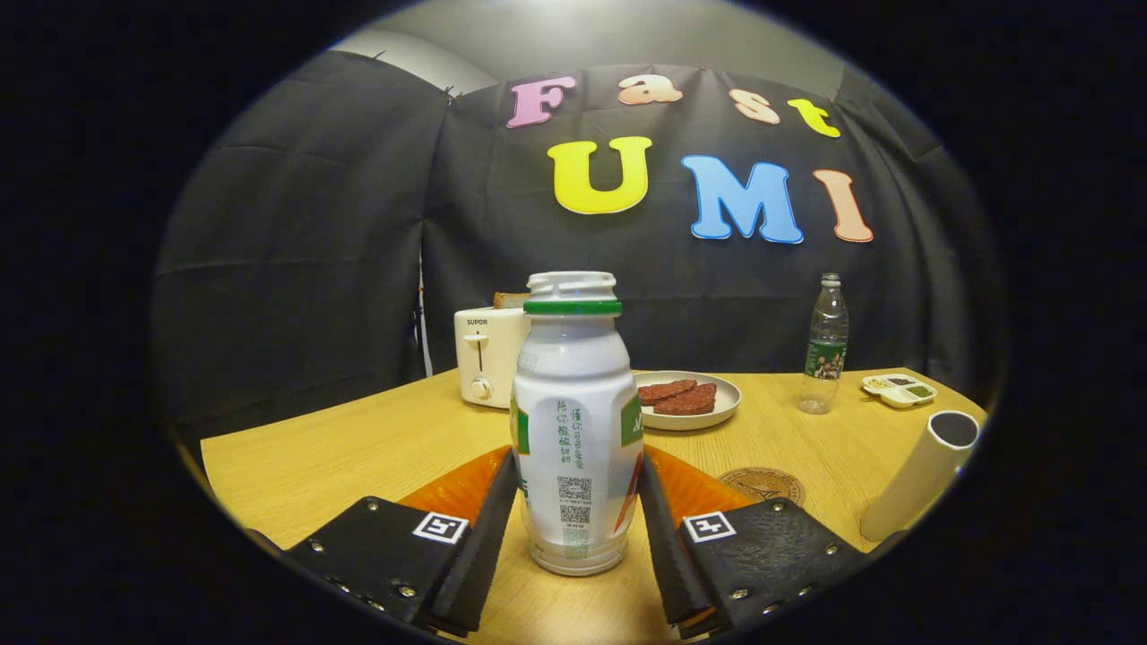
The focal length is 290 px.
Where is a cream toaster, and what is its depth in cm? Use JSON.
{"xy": [487, 355], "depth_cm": 36.7}
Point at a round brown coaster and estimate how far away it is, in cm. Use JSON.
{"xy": [763, 485], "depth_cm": 16.4}
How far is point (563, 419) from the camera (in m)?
0.095
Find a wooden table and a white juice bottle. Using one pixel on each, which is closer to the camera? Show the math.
Wooden table: at (357, 449), depth ≈ 22.8 cm
White juice bottle: at (574, 422), depth ≈ 9.5 cm
Compare the depths: 9.5 < 22.8
Closer to the camera: white juice bottle
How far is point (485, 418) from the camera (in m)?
0.359
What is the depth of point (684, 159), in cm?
62.1
